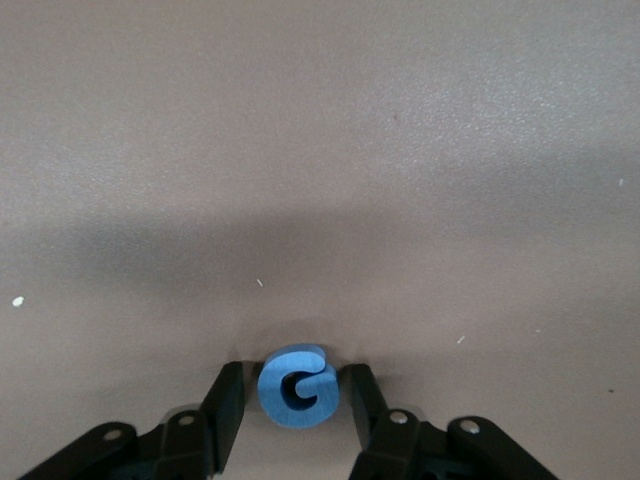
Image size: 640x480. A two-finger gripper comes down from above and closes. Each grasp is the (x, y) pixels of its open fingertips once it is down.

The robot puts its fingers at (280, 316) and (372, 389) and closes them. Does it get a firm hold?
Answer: No

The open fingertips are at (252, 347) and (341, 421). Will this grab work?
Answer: Yes

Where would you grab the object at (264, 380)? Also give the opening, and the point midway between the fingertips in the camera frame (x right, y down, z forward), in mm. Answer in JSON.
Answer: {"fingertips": [[232, 369], [367, 397]], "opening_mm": 55, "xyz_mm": [-9, 56, 154]}

